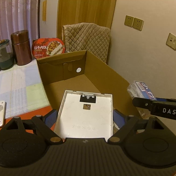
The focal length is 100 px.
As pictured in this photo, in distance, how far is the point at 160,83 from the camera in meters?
0.61

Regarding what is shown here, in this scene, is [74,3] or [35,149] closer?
[35,149]

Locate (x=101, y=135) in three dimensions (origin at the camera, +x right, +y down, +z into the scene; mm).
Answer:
(20, 67, 131)

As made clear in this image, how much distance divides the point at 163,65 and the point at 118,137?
0.72m

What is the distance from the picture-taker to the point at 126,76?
0.87m

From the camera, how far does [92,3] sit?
554mm

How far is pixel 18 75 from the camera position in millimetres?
432

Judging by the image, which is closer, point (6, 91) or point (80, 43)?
point (6, 91)

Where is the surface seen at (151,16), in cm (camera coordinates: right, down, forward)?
(44.7, -49.3, 46.9)

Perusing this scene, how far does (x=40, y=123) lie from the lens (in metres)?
0.08

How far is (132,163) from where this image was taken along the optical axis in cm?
3.9

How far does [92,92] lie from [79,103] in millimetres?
252

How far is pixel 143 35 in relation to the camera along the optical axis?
0.59 meters

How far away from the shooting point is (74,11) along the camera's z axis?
545 mm

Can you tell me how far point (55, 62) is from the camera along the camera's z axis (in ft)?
1.19

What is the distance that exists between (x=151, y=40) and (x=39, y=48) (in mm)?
744

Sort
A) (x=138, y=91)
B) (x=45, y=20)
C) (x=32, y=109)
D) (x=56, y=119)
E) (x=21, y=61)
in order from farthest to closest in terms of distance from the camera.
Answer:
(x=45, y=20)
(x=21, y=61)
(x=32, y=109)
(x=138, y=91)
(x=56, y=119)

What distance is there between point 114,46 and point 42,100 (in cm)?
79.2

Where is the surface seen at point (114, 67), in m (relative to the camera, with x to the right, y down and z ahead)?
(0.256, -0.201, 0.961)

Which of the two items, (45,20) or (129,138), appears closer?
(129,138)

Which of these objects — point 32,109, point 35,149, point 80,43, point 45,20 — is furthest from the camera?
point 45,20

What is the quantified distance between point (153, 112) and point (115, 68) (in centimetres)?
87.1

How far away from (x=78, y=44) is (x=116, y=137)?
0.71 m
